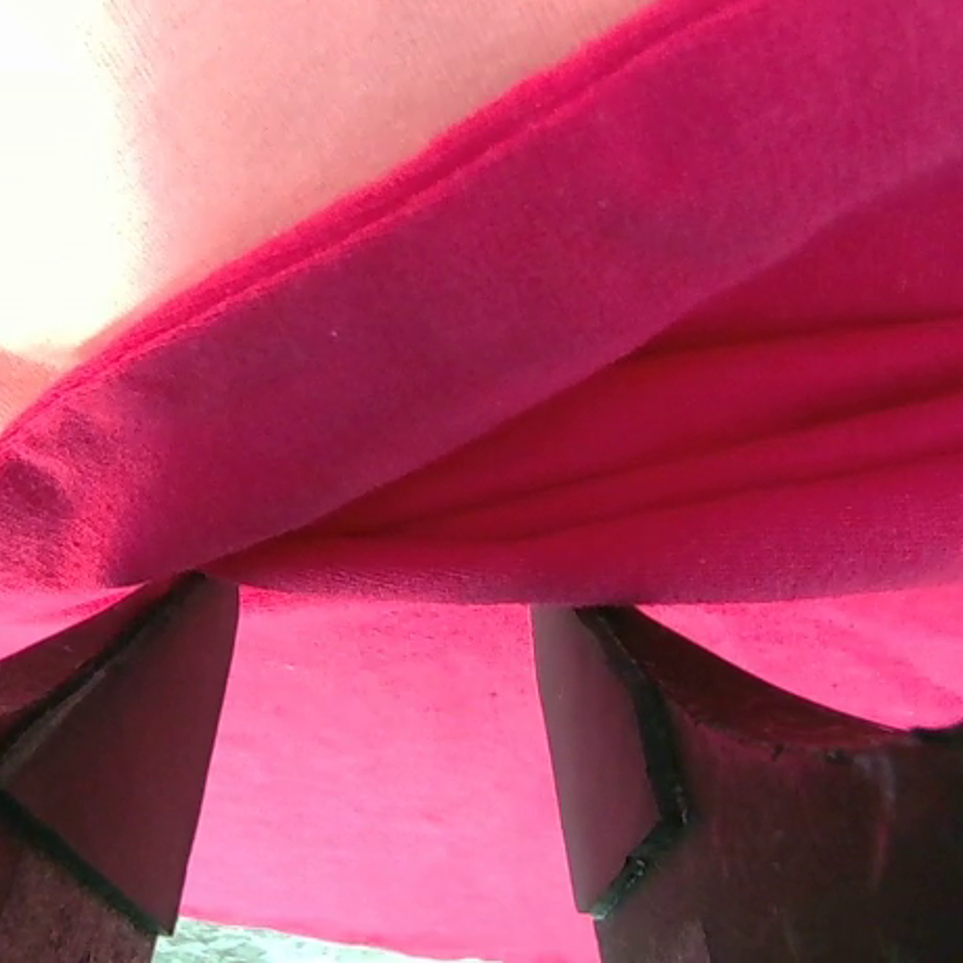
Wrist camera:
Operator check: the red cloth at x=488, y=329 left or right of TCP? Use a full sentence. In the photo, the red cloth at x=488, y=329 is found to the right of the gripper.
